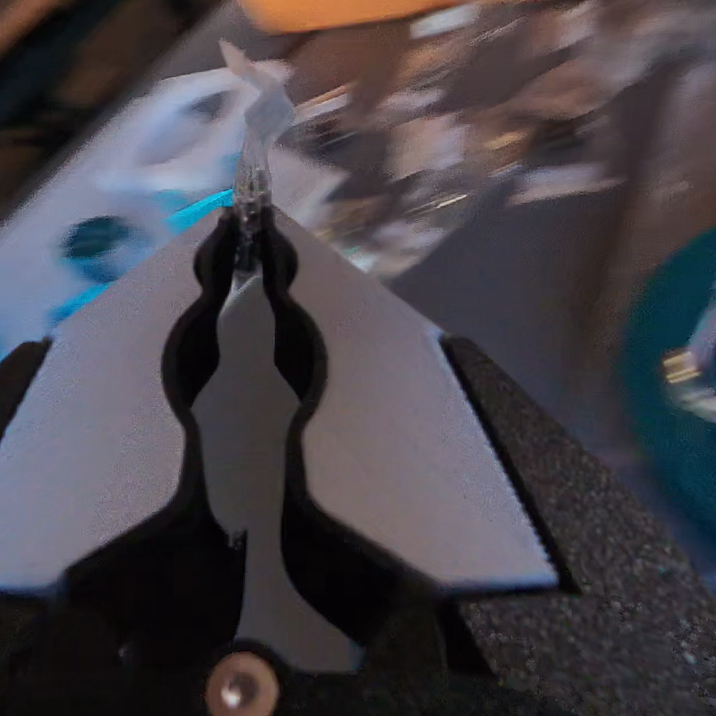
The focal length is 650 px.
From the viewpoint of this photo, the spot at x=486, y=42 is 37.6 centimetres away.
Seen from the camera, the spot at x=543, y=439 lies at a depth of 8.6 centimetres.
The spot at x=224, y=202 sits 36.5 centimetres from the camera.
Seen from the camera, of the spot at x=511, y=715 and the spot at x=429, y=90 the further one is the spot at x=429, y=90.
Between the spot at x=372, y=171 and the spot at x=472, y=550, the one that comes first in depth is the spot at x=472, y=550.
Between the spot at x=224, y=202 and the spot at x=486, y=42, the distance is 18.0 centimetres.
